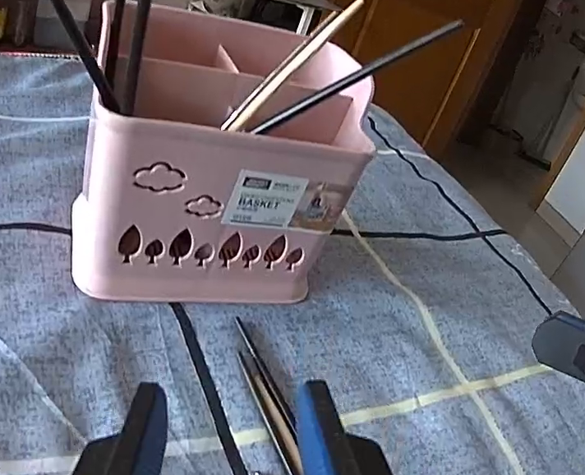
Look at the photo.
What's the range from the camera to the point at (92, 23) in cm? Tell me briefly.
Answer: Close to 136.7 cm.
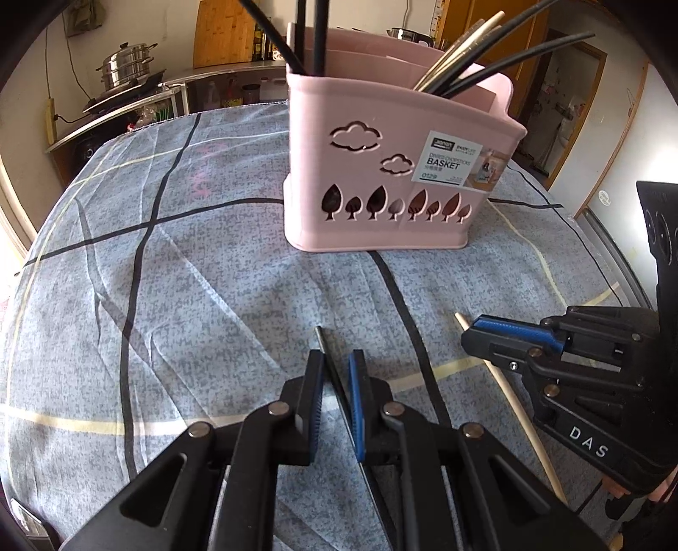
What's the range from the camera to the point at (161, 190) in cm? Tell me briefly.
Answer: Close to 19.1 cm.
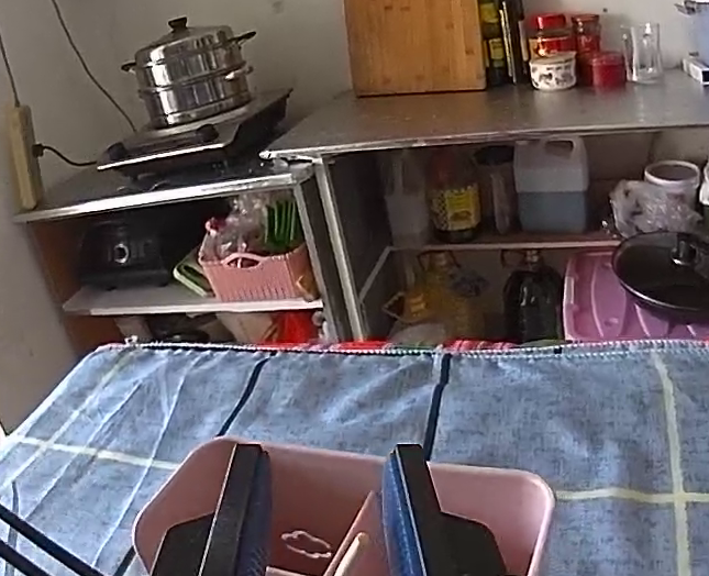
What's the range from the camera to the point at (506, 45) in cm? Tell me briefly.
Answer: Close to 138.5 cm.
